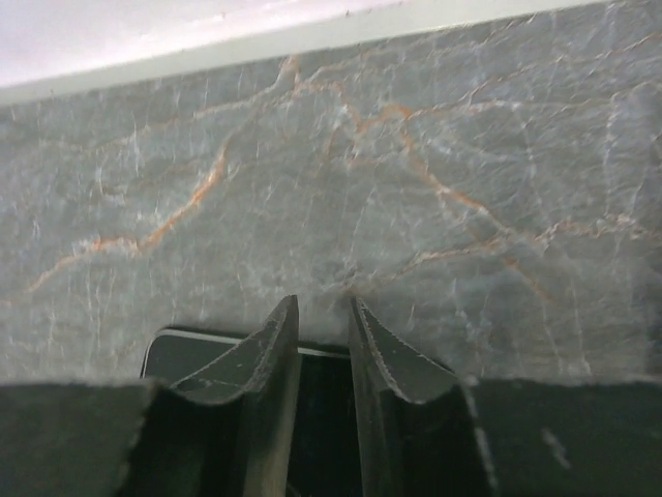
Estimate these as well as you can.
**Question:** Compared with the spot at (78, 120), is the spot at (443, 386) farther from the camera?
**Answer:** no

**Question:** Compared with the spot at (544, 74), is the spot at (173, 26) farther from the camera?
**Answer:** yes

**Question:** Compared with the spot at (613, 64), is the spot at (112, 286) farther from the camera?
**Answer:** yes

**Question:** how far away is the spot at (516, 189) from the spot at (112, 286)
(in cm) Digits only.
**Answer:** 22.3

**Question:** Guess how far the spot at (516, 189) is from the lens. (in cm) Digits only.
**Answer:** 15.3

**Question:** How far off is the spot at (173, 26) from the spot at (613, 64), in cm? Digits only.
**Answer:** 24.9

